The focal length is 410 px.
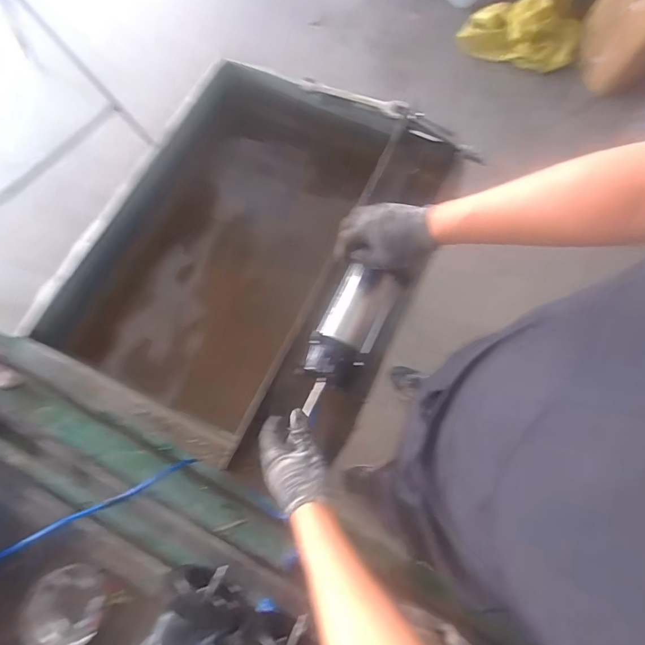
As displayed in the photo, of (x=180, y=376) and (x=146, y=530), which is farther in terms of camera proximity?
(x=180, y=376)

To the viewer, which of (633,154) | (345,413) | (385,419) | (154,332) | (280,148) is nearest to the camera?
(633,154)

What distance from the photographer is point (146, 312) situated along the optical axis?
0.83m

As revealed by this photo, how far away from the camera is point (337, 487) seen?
4.148 feet

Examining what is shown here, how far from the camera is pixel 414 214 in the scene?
53.6 centimetres

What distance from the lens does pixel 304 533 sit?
457 millimetres

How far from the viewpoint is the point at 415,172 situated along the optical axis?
885 mm

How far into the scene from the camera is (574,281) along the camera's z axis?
4.133 feet

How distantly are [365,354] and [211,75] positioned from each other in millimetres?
702

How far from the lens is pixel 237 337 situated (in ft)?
2.74

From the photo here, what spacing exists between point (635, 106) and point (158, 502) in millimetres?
2166

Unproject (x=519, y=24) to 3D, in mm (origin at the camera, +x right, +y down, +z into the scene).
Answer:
(827, -1244, 1699)

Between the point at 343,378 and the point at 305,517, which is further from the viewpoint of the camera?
the point at 343,378

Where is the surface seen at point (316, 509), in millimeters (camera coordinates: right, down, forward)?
(-6, 220, 475)

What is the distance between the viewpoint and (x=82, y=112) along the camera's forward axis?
6.046 feet

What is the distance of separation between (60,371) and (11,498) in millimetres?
200

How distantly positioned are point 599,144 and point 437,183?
4.444 ft

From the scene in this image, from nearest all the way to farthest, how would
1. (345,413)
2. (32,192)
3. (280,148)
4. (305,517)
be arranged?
1. (305,517)
2. (345,413)
3. (280,148)
4. (32,192)

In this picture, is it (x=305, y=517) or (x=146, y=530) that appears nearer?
(x=305, y=517)

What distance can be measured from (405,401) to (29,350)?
42.56 inches

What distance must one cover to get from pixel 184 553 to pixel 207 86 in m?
0.91

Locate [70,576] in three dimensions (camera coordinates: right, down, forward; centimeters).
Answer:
(-36.9, 37.4, 59.8)

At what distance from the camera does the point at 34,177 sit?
1669 mm
